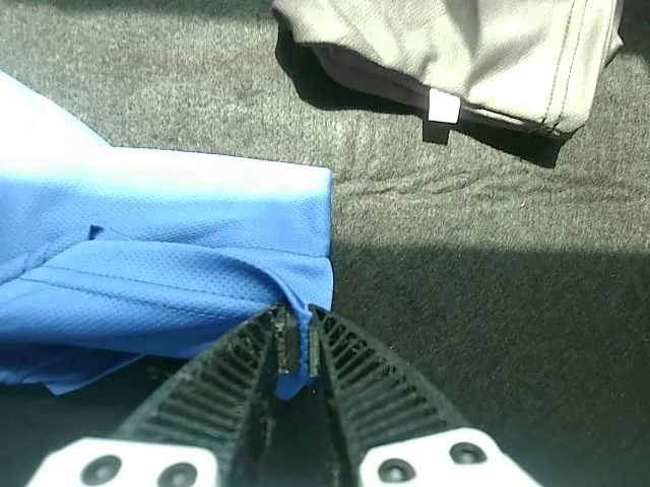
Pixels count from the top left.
Work out how far point [435, 198] is from point [102, 295]. Report lengths in mm. Answer in a sentence. Going straight from point [435, 198] to point [102, 295] covers 152 mm.
Compare the depth of point [42, 426] and point [102, 295]; which is closer to the camera? Answer in a sentence. In this photo, of point [42, 426] and point [102, 295], the one closer to the camera is point [102, 295].
Let me know whether point [70, 172] is farther from the camera than 100 mm. yes
Range to point [17, 353]? Report lengths in mm. Answer in a sentence. The camera is separated from point [17, 353] by 162 mm.
Need to know the nearer one: point [164, 266] or point [435, 198]. Answer in a sentence. Comparing how far point [164, 266] and point [435, 198] are from the camera, the nearer is point [164, 266].
What's the z-distance of point [231, 261] from the camera? Report lengths in mm. Answer in a sentence. The distance between the lens and point [231, 261] is 148 mm.
how far away is point [17, 353] from point [231, 261]
Report lengths in mm. Answer in a sentence. Between point [231, 261] and point [17, 353], the distance is 86 mm.
